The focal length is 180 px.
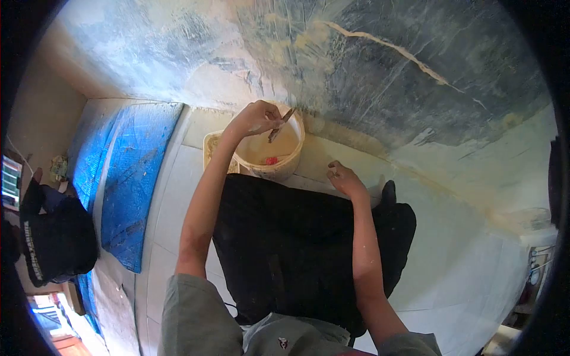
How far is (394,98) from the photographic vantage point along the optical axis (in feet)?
1.00

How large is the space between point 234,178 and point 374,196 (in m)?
0.43

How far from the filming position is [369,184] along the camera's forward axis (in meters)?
0.55

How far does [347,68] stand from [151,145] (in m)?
0.74

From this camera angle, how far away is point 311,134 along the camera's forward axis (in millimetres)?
585

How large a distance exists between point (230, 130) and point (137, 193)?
577 millimetres

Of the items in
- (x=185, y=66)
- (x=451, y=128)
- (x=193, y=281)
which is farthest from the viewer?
(x=185, y=66)

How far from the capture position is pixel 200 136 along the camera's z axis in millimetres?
620

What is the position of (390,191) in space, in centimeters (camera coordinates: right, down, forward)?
(32.0, 2.8, 47.4)

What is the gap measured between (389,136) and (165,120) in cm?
81.9

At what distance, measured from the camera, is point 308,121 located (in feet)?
1.76

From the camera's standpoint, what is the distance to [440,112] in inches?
10.24

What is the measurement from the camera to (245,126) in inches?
12.28

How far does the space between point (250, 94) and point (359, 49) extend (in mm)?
338

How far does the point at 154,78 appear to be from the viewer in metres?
0.48

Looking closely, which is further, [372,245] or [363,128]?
[363,128]

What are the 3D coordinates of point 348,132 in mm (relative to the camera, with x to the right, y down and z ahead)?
(201, -151, 523)

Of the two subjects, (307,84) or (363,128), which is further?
(363,128)

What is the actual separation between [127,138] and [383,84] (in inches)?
39.36

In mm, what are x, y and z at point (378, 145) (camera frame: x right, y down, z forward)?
(302, -114, 513)

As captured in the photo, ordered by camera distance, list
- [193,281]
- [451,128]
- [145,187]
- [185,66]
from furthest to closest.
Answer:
[145,187] > [185,66] > [451,128] > [193,281]

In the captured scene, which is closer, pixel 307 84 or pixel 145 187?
pixel 307 84

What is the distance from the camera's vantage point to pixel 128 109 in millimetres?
637
